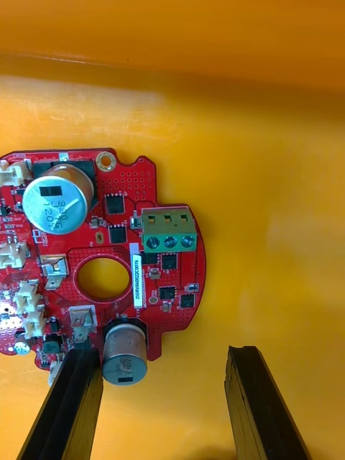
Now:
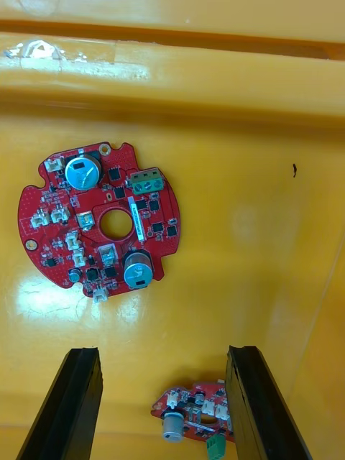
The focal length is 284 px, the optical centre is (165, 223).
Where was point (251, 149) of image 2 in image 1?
out of view
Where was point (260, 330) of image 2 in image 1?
[324, 414]
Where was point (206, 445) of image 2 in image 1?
out of view
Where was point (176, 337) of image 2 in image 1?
[201, 414]
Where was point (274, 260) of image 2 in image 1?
out of view
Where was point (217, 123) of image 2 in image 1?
[308, 104]
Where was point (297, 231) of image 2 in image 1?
out of view
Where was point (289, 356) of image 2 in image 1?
out of view
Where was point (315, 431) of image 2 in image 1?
out of view
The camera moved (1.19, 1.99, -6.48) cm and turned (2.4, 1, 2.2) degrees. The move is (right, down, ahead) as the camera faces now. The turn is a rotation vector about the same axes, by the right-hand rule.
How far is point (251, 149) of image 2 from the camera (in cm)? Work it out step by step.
In image 1: out of view, so can't triangulate
Depth by eye ≈ 15.4 cm
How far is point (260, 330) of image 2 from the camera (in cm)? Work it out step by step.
In image 1: (324, 414)
Lens distortion: too large to triangulate
Depth by eye ≈ 19.9 cm
